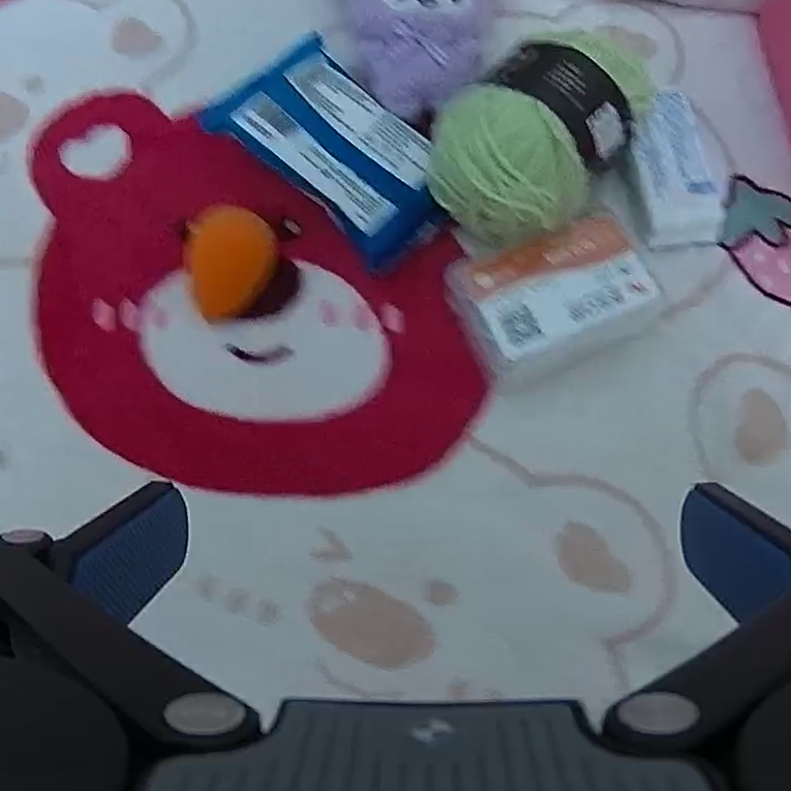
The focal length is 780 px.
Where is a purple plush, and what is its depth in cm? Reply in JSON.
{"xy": [408, 23], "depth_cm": 38.6}
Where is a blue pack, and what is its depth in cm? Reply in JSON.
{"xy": [327, 149], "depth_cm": 37.2}
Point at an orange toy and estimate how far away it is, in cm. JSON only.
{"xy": [235, 262], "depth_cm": 34.2}
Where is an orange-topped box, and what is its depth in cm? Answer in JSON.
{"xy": [553, 303], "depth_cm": 33.9}
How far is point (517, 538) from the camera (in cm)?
32.3
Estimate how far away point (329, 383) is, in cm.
34.8
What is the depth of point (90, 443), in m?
0.329
